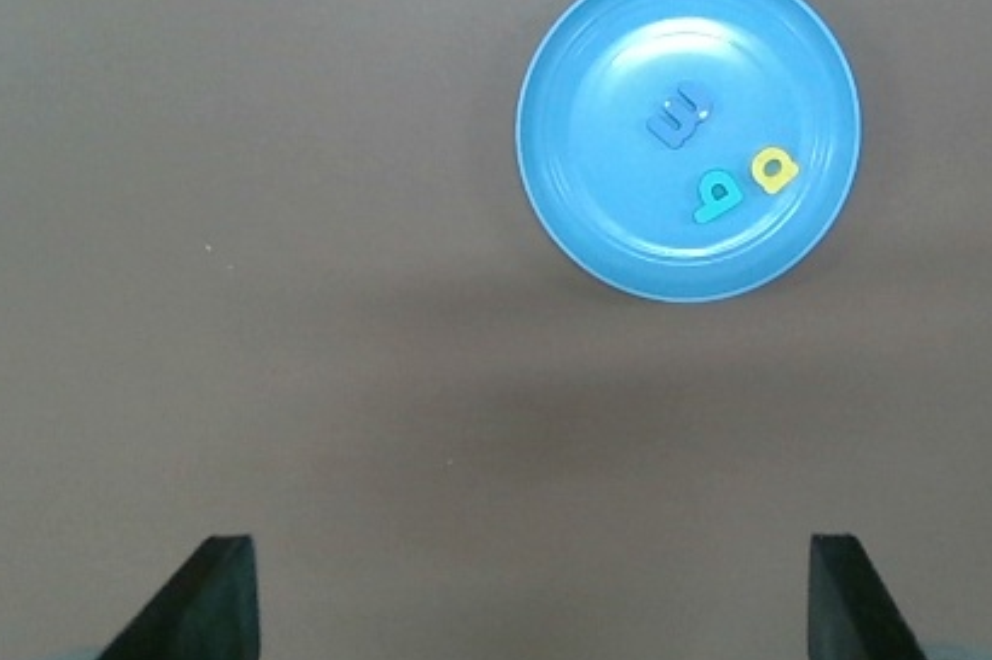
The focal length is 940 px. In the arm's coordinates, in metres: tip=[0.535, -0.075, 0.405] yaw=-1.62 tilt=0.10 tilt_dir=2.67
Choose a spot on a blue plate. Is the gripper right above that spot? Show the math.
Blue plate: at (688, 105)
Spot straight below the gripper: (605, 185)
Gap right in the image: about 0.050 m
Gap up in the image: about 0.047 m
Image right, in the arm's axes = (cos(yaw), sin(yaw)) = (cos(-1.62), sin(-1.62)) = (-0.049, -0.999)
Image up, in the arm's axes = (-sin(yaw), cos(yaw)) = (0.999, -0.049)
Move = gap right * image right + gap up * image up = 0.050 * (-0.049, -0.999) + 0.047 * (0.999, -0.049) = (0.045, -0.052) m
New position = tip + move = (0.535, -0.075) + (0.045, -0.052) = (0.580, -0.127) m
Length of the move = sqrt(0.045^2 + (-0.052)^2) = 0.069 m
Lined up (within 0.02 m)? 0.069 >= 0.02, so no
